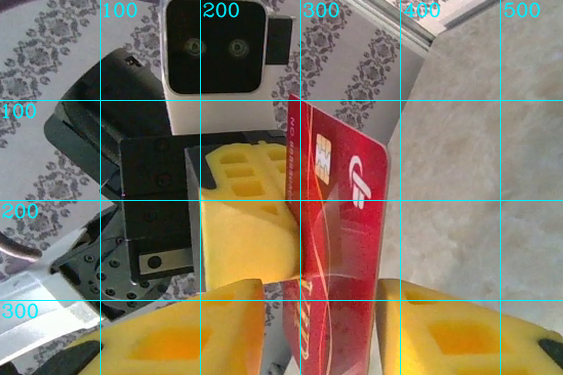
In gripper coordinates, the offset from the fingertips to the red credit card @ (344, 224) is 0.2 in right, 0.7 in up and 0.2 in forward.
